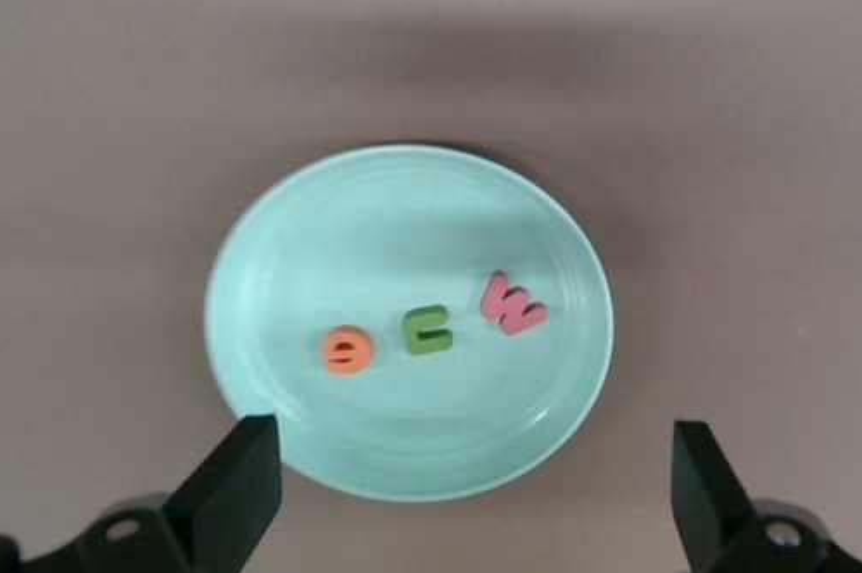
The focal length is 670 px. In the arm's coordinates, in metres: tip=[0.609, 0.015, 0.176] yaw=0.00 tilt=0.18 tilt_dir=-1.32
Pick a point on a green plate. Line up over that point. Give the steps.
Green plate: at (401, 221)
Going straight down, the gripper lands at: (483, 207)
Offset right in the picture ≈ -0.041 m
Offset up in the picture ≈ -0.007 m
Picture right, in the arm's axes = (cos(yaw), sin(yaw)) = (cos(0.00), sin(0.00)) = (1.000, 0.000)
Picture up, in the arm's axes = (-sin(yaw), cos(yaw)) = (0.000, 1.000)
Move = offset right × picture right + offset up × picture up = -0.041 × (1.000, 0.000) + (-0.007) × (0.000, 1.000) = (-0.041, -0.007) m
Target = tip + move = (0.609, 0.015) + (-0.041, -0.007) = (0.568, 0.008) m
Distance to move = √((-0.041)² + (-0.007)²) = 0.042 m
Already lined up (within 0.02 m)? 0.042 ≥ 0.02, so no
